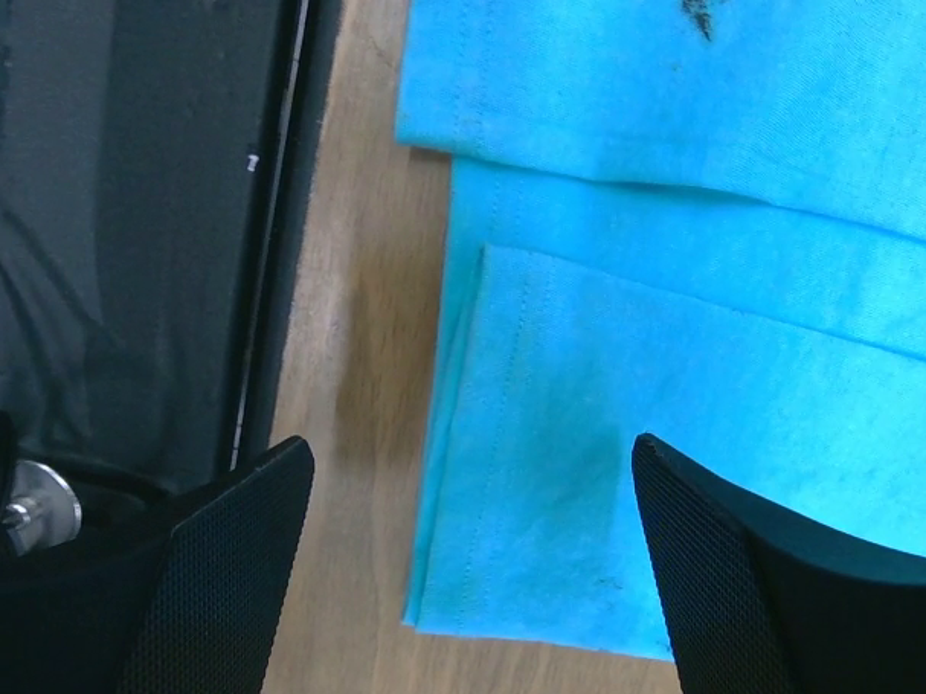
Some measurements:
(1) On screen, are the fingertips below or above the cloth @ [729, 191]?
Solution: Below
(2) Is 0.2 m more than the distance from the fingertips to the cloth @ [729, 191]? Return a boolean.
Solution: True
